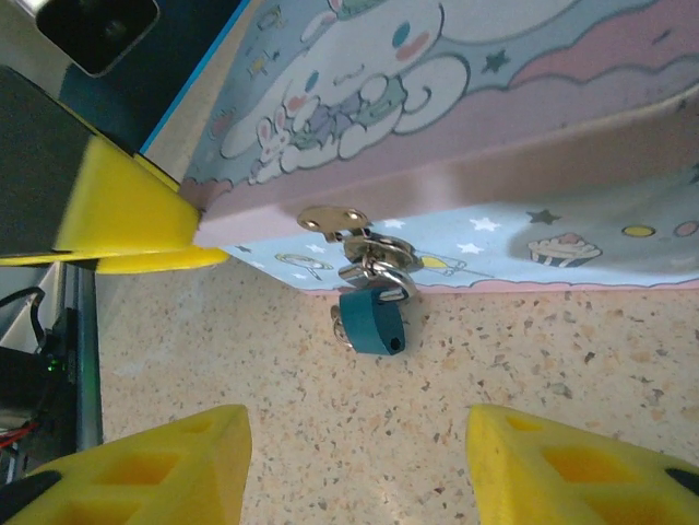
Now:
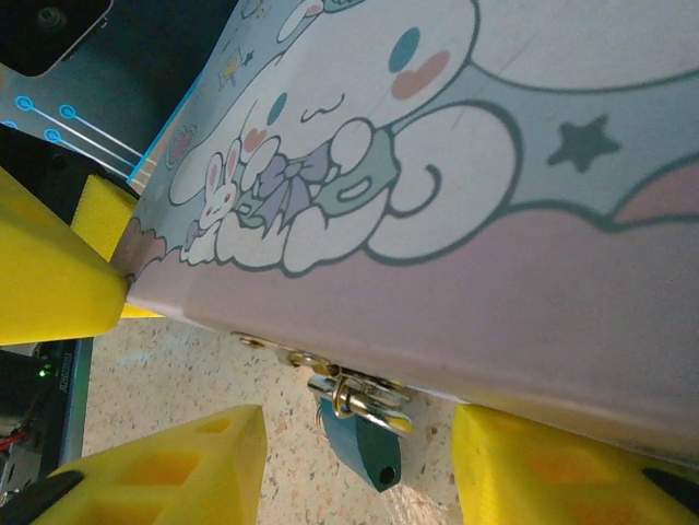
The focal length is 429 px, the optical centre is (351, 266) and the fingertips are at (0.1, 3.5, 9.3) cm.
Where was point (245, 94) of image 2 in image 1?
[280, 78]
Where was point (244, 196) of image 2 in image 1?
[297, 134]
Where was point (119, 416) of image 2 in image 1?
[140, 386]
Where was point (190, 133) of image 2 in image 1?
[230, 113]
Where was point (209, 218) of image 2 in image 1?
[269, 154]
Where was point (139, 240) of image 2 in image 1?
[200, 188]
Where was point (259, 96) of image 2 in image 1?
[293, 77]
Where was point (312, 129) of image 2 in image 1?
[344, 87]
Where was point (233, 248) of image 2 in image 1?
[297, 163]
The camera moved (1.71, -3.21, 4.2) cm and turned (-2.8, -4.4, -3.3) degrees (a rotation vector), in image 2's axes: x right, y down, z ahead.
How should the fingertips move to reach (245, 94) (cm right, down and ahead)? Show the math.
In image 1: (280, 78)
Lens distortion: small
With the camera's turn undone = (280, 78) rotated by (2.8, 4.4, 3.3) degrees = (324, 51)
Disparity in x = 324 − 245 = 79 px
Pixels from centre = 324 − 351 = -27 px
Depth = (focal length × move right − pixels from centre × move ahead) ÷ disparity = (429 × 1.71 − (-27) × 4.2) ÷ 79 = (733.59 − (-113.4)) ÷ 79 = 846.99 ÷ 79 = 10.7 cm
Right of the camera = (x − centre x) × depth ÷ focal length = (245 − 351) × 10.7 ÷ 429 = -2.6 cm
Down from the camera = (y − centre y) × depth ÷ focal length = (94 − 266) × 10.7 ÷ 429 = -4.3 cm
Offset = (right, down, depth) − fingertips = (-2.6, -4.3, 10.7) − (0.1, 3.5, 9.3) = (-2.7, -7.8, 1.4) cm
Between the fingers? no
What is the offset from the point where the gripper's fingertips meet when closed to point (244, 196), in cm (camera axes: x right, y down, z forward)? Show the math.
In image 1: (297, 134)
Lens distortion: small
With the camera's turn undone = (297, 134) rotated by (2.8, 4.4, 3.3) degrees = (338, 110)
Disparity in x = 338 − 244 = 94 px
Pixels from centre = 338 − 351 = -13 px
Depth = (focal length × move right − pixels from centre × move ahead) ÷ disparity = (429 × 1.71 − (-13) × 4.2) ÷ 94 = (733.59 − (-54.6)) ÷ 94 = 788.19 ÷ 94 = 8.4 cm
Right of the camera = (x − centre x) × depth ÷ focal length = (244 − 351) × 8.4 ÷ 429 = -2.1 cm
Down from the camera = (y − centre y) × depth ÷ focal length = (196 − 266) × 8.4 ÷ 429 = -1.4 cm
Offset = (right, down, depth) − fingertips = (-2.1, -1.4, 8.4) − (0.1, 3.5, 9.3) = (-2.2, -4.9, -0.9) cm
Between the fingers? no
